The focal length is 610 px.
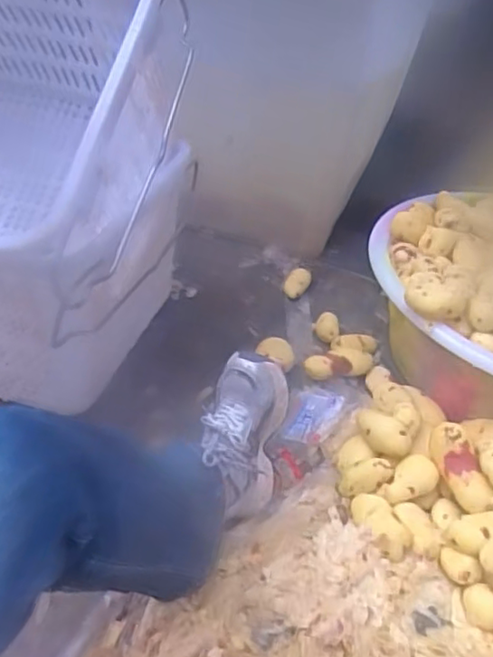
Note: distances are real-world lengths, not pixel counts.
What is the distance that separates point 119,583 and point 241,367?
30.7 centimetres

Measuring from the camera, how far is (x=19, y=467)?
0.468 meters

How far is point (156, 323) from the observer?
127.6 cm

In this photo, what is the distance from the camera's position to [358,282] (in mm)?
1427

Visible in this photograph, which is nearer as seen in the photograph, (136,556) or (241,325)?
(136,556)

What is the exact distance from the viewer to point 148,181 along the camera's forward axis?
3.279 ft

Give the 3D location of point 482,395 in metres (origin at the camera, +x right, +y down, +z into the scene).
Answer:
(0.407, 0.114, 1.025)

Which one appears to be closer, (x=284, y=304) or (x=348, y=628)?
(x=348, y=628)

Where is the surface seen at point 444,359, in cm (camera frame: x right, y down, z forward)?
(34.1, 5.2, 102.3)

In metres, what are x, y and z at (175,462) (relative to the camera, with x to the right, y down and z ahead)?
(-0.083, 0.156, 0.742)

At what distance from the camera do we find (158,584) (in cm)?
71.1

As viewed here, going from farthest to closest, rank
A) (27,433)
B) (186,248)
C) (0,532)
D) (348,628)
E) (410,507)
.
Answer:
(186,248) → (410,507) → (348,628) → (27,433) → (0,532)

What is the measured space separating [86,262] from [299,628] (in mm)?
563

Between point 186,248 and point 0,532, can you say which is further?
point 186,248

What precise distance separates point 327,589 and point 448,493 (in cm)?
24.8

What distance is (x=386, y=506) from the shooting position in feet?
2.957

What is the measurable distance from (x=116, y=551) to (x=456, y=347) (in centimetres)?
59.7

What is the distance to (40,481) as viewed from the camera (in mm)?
476

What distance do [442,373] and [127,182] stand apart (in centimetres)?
61.7

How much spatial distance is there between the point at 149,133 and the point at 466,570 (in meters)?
0.797

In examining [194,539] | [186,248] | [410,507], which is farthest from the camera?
[186,248]

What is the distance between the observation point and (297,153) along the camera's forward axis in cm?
149.9

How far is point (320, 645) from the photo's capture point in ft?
2.537
